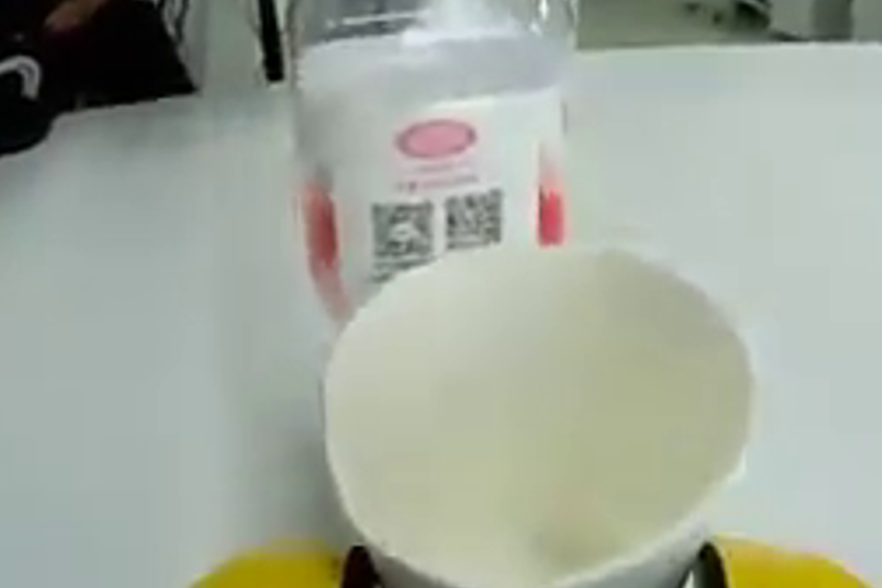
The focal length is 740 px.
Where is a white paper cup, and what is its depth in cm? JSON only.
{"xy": [481, 358], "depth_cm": 12.2}
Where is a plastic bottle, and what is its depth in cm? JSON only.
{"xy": [428, 8], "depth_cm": 12.2}
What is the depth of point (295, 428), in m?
0.201
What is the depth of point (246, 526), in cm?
16.7
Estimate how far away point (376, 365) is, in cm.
11.2
